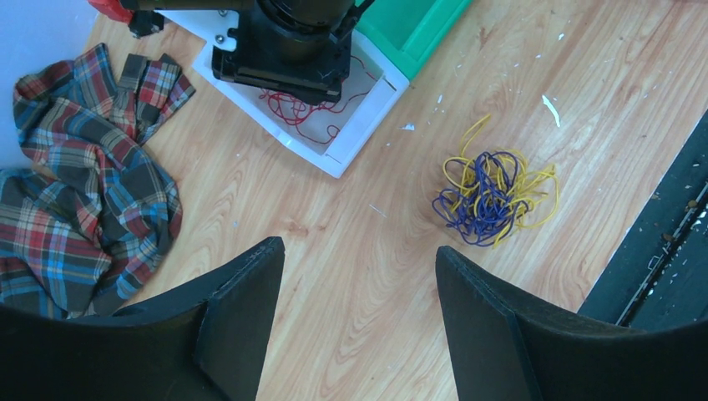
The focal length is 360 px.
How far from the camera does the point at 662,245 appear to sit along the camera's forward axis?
32.4 cm

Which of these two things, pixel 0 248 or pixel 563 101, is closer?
pixel 563 101

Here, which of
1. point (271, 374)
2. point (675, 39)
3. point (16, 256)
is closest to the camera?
point (675, 39)

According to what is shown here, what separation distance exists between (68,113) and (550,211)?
610mm

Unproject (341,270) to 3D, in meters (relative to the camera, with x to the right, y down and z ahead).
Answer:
(-0.021, 0.072, 0.394)

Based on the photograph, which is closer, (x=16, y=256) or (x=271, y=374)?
(x=271, y=374)

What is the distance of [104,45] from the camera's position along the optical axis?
49.2cm

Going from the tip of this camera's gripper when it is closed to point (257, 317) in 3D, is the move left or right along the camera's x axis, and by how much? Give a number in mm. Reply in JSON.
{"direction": "left", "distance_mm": 32}

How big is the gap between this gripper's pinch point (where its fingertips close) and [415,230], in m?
0.232

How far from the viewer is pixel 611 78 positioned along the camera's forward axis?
1.083 ft

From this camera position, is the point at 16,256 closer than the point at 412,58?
No

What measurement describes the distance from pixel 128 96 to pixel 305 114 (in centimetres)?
25.6

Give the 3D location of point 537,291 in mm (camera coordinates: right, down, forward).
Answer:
(168, 83, 341)

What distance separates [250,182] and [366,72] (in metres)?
0.186

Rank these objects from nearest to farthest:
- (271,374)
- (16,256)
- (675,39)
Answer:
(675,39) → (271,374) → (16,256)

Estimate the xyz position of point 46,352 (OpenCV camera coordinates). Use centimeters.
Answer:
(-3.7, 1.7, 4.2)

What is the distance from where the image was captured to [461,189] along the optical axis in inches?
13.32

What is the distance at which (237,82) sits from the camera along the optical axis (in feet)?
0.873

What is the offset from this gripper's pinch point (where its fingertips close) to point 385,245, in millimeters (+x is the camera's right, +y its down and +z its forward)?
(27, 25, 232)

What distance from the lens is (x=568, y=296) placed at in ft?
1.093

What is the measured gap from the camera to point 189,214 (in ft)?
1.479

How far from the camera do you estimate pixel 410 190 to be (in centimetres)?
37.7

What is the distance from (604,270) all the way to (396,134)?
0.773 ft

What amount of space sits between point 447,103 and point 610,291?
0.775ft

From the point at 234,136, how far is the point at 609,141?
39.8 centimetres

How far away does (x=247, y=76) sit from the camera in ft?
0.849

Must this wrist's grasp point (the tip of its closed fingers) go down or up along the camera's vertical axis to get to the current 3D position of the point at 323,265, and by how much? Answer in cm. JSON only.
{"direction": "down", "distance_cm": 4.9}
